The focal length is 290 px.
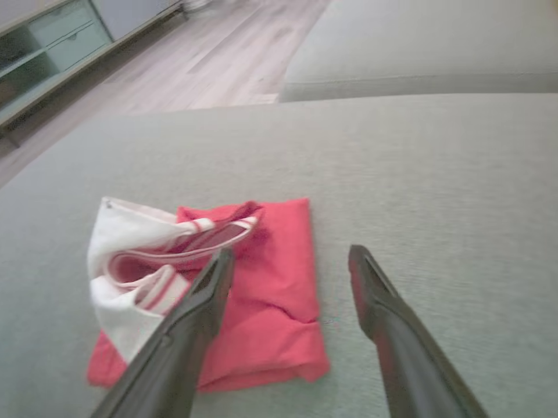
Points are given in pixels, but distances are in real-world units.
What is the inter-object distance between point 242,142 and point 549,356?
1.178 feet

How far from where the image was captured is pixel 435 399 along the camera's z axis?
5.1cm

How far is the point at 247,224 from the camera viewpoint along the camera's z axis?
20.9 centimetres

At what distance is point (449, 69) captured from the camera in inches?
19.05

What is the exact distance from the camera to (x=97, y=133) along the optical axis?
55.1cm

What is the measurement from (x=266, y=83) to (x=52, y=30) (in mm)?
1404

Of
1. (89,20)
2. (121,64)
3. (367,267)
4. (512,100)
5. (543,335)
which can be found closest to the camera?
(367,267)

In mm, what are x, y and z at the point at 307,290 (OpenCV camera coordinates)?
(21, 59, 202)

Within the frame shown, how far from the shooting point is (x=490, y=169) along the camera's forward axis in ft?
0.850

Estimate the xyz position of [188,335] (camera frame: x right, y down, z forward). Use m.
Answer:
(-0.023, 0.032, 0.071)

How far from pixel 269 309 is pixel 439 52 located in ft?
1.782

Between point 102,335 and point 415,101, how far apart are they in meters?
0.427

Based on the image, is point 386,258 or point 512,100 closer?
point 386,258

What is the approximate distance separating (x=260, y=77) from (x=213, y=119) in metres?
1.159

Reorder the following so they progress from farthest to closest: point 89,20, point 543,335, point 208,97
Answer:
1. point 89,20
2. point 208,97
3. point 543,335

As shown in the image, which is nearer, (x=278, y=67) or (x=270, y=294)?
(x=270, y=294)

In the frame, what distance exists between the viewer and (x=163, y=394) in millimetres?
56

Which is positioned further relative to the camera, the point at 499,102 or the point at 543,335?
the point at 499,102

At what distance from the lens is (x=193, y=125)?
1.522 feet

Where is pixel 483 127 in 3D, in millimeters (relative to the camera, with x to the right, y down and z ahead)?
(220, -88, 304)

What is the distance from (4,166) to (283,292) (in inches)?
81.70

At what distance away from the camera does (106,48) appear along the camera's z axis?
2.072 m

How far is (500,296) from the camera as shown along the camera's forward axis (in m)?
0.186
